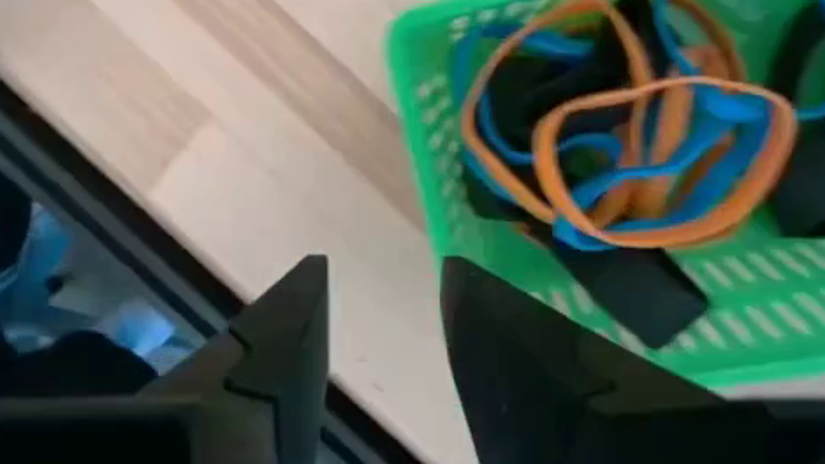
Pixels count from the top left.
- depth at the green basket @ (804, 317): 156 mm
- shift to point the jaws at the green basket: Right 118 mm, down 34 mm
